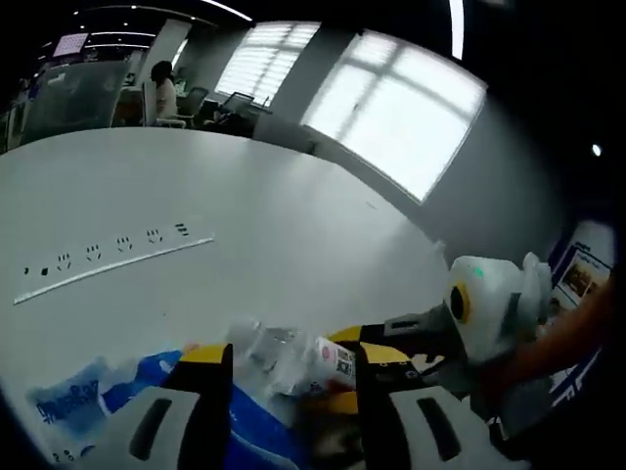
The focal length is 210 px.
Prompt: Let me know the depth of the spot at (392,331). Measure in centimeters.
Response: 16.4 centimeters

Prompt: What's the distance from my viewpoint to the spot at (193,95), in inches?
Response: 78.3 inches

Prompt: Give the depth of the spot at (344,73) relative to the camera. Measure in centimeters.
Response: 202.0 centimeters

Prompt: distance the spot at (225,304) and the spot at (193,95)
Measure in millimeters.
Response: 3137 millimeters

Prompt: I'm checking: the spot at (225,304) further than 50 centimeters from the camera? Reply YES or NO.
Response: NO

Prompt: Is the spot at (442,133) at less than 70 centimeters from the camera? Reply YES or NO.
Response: NO

